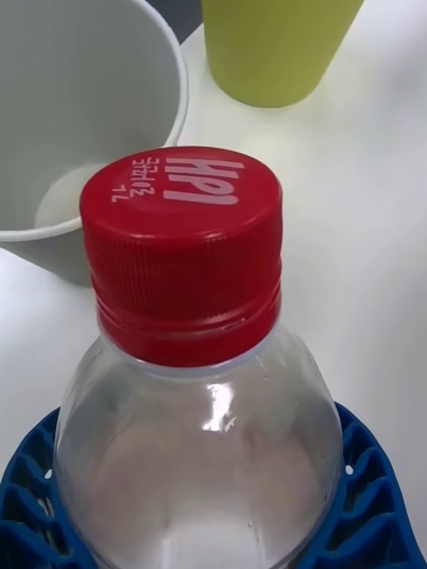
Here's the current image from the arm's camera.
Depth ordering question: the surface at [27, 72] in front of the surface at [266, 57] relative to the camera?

Yes

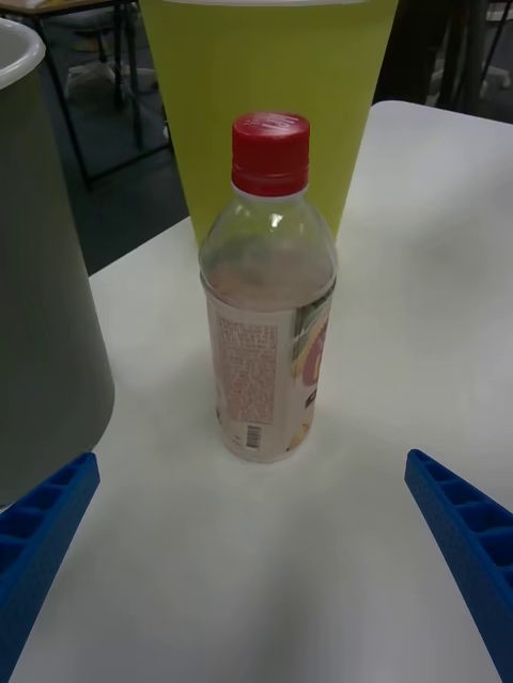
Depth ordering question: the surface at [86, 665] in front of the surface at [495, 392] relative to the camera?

Yes

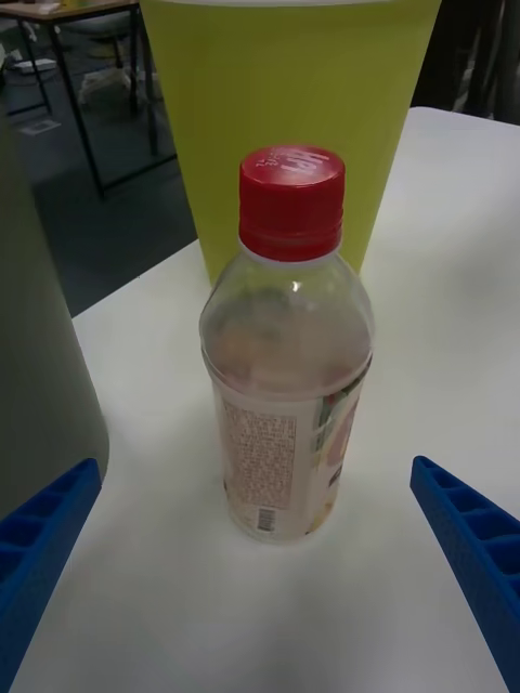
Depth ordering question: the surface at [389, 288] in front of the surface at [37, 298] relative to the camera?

No

